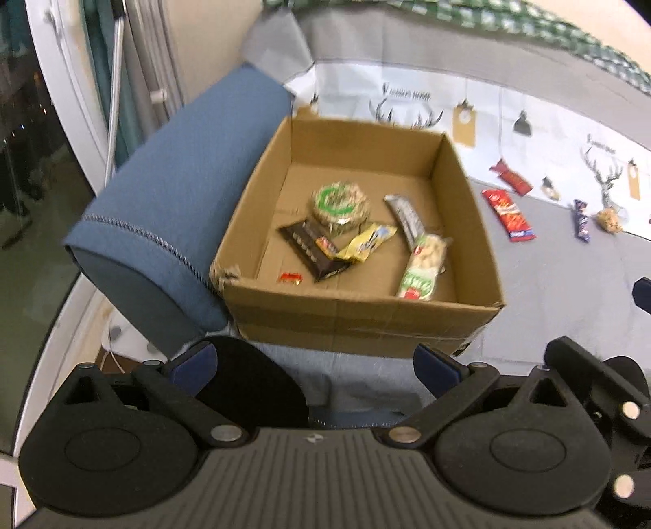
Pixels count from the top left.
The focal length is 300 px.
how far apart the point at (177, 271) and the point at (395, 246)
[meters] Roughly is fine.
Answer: 0.29 m
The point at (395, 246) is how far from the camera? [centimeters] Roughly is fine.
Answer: 42 cm
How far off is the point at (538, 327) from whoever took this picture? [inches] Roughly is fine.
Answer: 14 in
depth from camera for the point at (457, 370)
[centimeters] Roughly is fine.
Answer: 10 cm
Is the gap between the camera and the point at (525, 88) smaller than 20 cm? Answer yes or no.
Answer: no
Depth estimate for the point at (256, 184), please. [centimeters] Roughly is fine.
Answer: 37 cm
